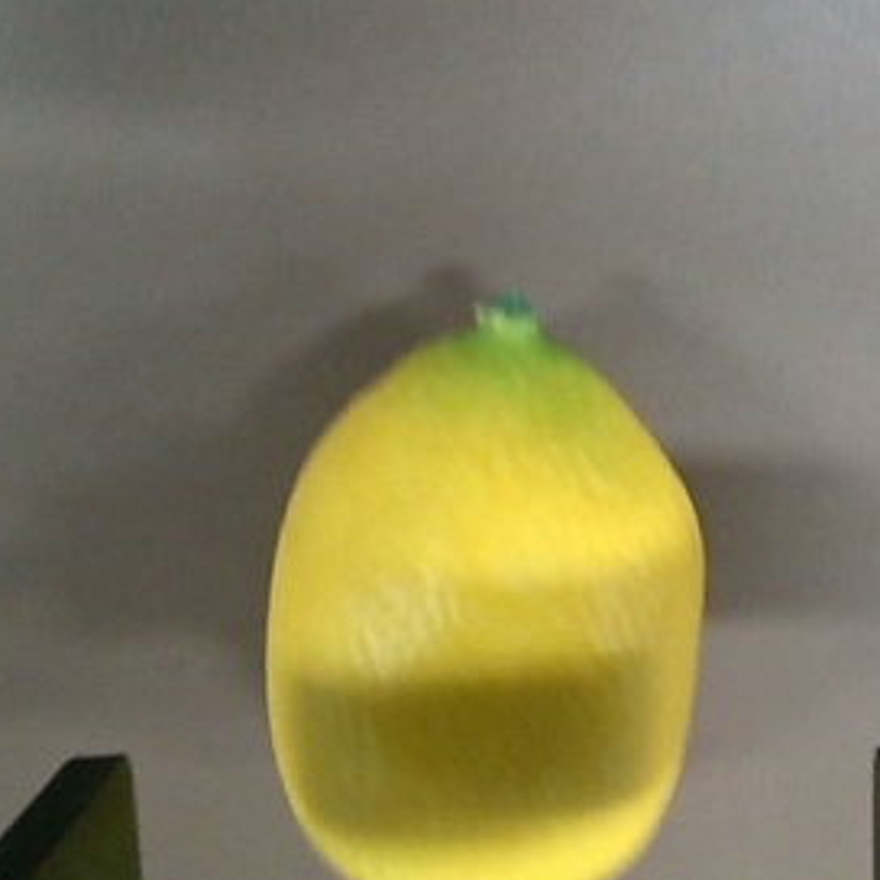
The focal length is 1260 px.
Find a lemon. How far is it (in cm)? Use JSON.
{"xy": [486, 613], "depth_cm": 15.2}
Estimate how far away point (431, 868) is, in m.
0.16
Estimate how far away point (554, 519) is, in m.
0.16
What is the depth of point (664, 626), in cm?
16.4
